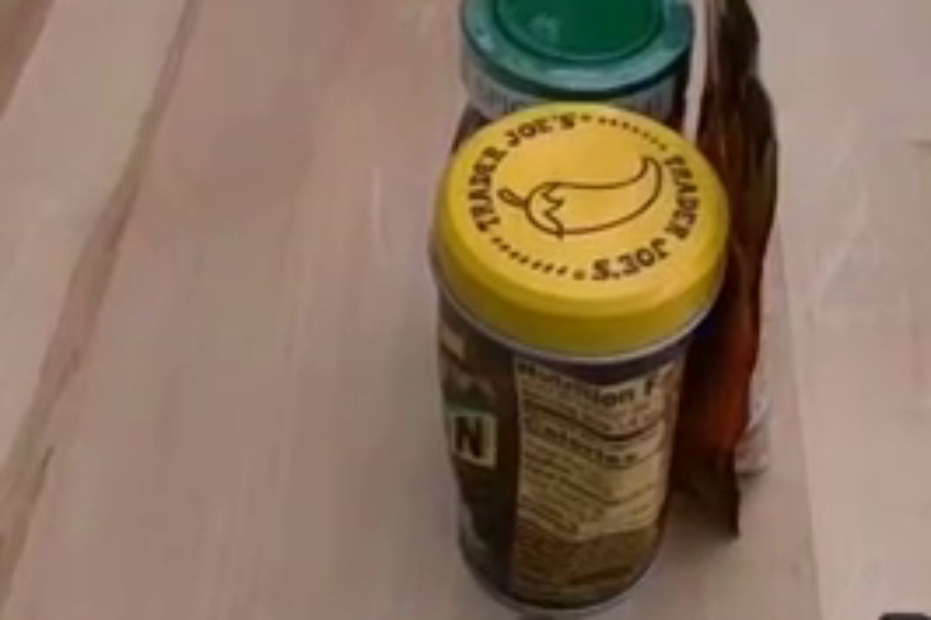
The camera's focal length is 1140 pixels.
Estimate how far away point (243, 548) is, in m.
0.264
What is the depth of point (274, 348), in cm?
29.6
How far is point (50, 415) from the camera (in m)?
0.281
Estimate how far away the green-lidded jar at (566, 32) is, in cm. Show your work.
True size ≈ 4.3 cm
Endpoints: (459, 29), (690, 36)
Size in pixels = sqrt((690 - 459)^2 + (36 - 29)^2) = 231 px
Depth = focal length * true size / size in pixels = 1140 * 4.3 / 231 = 21.2 cm
